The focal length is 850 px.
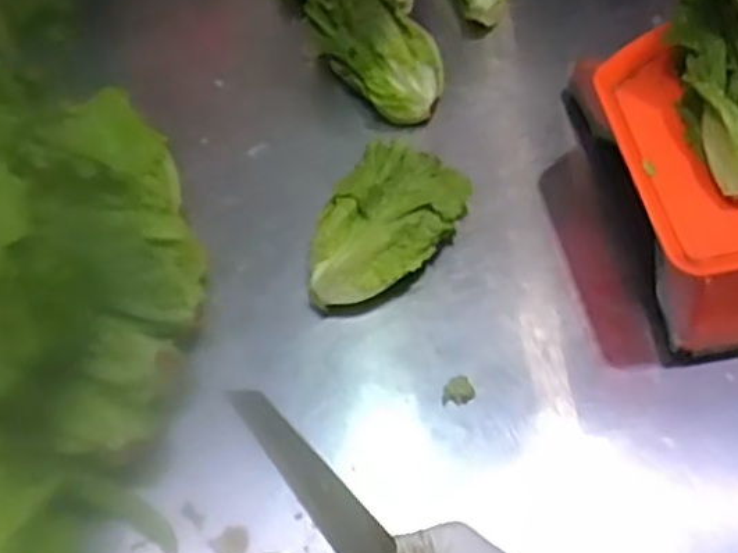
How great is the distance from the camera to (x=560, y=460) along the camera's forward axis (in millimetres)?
650

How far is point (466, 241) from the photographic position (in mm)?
735

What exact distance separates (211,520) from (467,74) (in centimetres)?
49.6

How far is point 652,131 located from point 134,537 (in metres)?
0.50

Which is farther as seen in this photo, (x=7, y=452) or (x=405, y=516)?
(x=405, y=516)

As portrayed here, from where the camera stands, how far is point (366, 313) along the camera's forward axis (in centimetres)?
70.2

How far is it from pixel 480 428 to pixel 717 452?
17.7 cm

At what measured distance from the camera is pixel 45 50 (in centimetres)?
84.3

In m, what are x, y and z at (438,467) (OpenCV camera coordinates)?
(0.054, 0.149, 0.659)

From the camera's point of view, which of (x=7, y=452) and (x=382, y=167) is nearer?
(x=7, y=452)

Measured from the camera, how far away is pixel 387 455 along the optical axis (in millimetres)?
663

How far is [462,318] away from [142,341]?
0.26 m

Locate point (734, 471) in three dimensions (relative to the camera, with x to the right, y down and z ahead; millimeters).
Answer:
(272, 146, 635)

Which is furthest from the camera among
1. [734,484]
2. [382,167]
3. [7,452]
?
[382,167]

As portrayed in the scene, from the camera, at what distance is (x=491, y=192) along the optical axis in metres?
0.76

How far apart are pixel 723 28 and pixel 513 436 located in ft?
1.11

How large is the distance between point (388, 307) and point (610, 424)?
0.645 ft

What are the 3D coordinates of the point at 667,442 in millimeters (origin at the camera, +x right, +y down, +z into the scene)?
(225, 125, 641)

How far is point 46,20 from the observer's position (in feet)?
2.73

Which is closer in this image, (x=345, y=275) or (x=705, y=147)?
(x=705, y=147)

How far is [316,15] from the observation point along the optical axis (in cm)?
77.7

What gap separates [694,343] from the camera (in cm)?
64.9

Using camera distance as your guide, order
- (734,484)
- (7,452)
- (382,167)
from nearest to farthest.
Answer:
1. (7,452)
2. (734,484)
3. (382,167)
